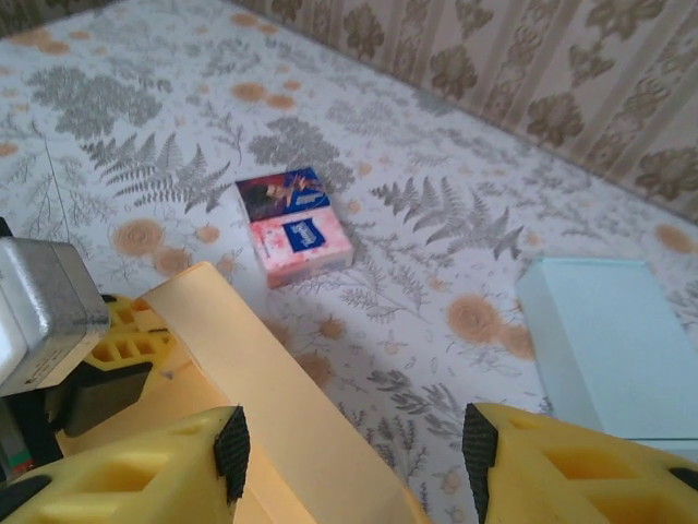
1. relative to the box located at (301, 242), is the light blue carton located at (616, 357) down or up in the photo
down
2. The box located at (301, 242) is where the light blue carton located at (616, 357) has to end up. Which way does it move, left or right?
left
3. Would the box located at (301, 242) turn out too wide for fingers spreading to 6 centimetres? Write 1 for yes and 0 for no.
1
